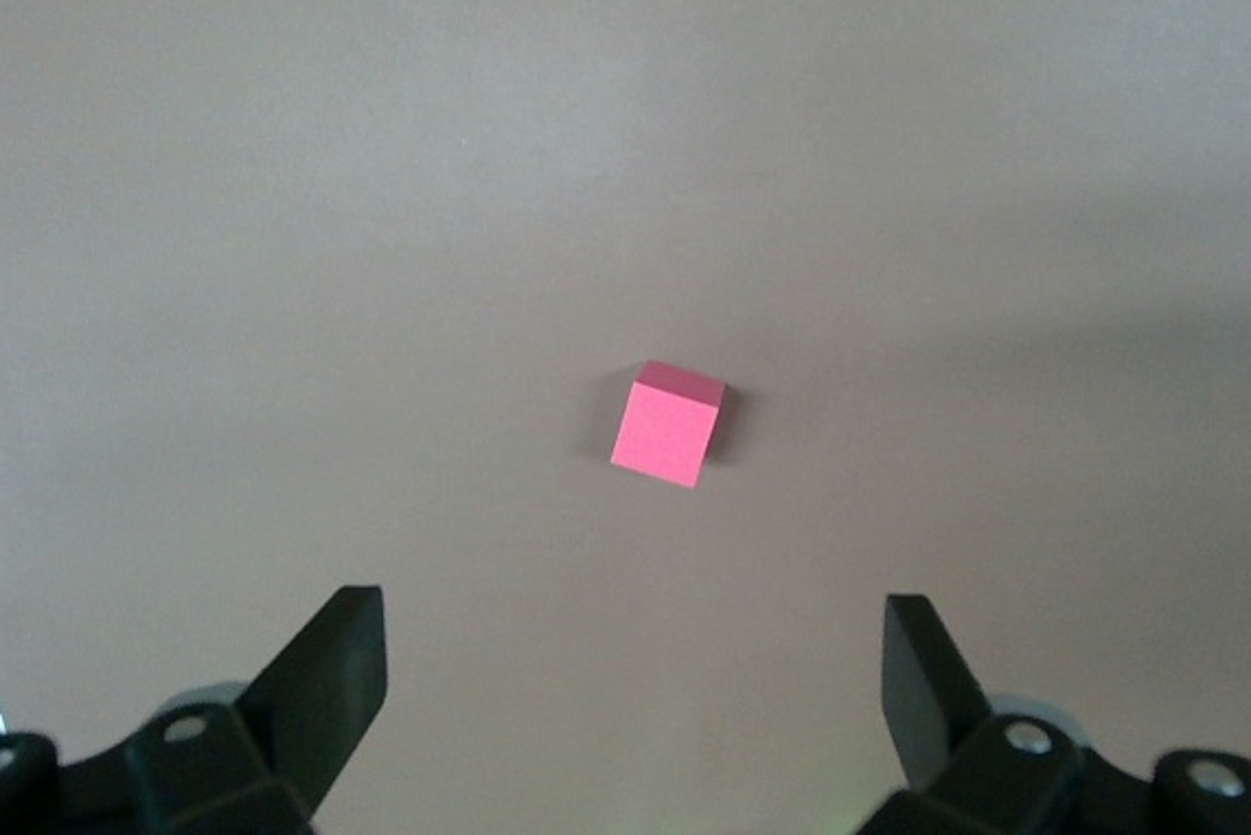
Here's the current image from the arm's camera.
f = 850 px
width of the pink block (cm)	5.9
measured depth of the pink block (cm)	56.6
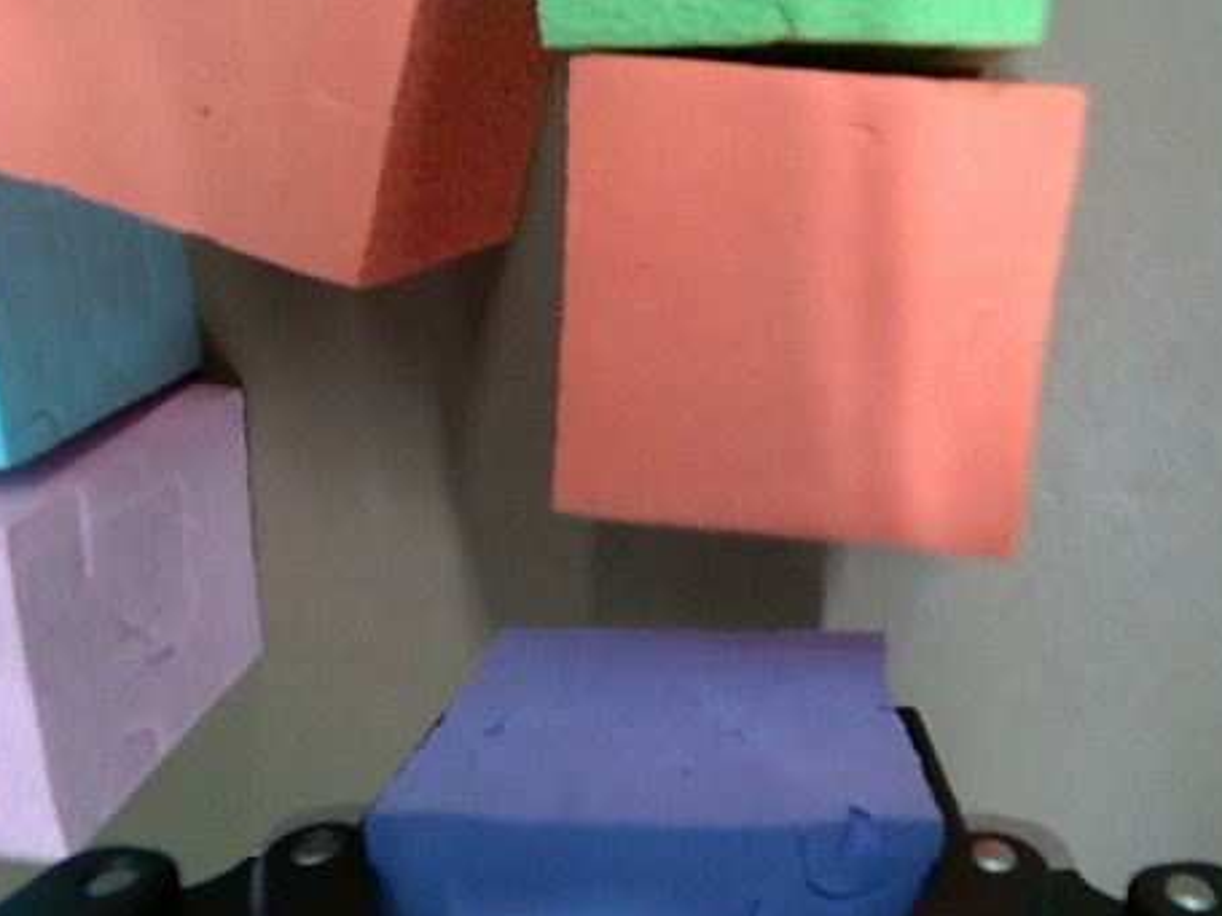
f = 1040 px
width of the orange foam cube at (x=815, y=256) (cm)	5.9
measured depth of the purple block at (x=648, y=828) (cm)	11.4
